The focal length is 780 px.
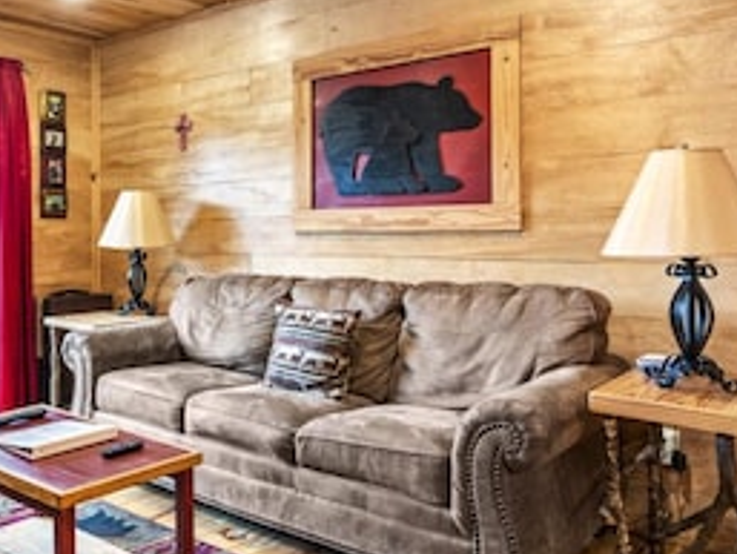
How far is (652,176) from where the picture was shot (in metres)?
2.68

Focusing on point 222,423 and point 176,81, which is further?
point 176,81

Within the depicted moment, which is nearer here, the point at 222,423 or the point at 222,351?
the point at 222,423

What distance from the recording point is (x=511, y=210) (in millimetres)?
3492

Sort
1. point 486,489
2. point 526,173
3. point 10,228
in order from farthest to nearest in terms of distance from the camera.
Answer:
point 10,228 > point 526,173 > point 486,489

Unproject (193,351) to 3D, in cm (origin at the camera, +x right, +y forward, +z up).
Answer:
(-90, 390, -38)

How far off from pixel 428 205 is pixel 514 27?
0.81 metres

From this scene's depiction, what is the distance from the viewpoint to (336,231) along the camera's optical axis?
12.9ft

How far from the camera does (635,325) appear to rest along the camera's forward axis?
131 inches

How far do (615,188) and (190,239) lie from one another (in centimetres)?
224

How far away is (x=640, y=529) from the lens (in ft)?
10.5

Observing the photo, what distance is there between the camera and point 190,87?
4.43 meters

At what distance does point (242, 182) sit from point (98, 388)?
143 centimetres

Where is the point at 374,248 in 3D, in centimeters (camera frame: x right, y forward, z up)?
(-1, 388, 14)

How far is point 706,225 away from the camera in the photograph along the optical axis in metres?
2.58

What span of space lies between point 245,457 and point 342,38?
83.1 inches

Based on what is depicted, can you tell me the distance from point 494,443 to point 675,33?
170 centimetres

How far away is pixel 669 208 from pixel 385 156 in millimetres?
1450

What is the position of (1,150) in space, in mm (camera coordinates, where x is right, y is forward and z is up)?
(-2107, 4136, 730)

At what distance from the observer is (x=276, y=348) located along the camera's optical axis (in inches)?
135

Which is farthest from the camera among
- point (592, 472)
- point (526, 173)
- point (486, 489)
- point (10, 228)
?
point (10, 228)

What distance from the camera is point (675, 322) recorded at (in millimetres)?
2805

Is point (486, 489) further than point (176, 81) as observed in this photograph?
No
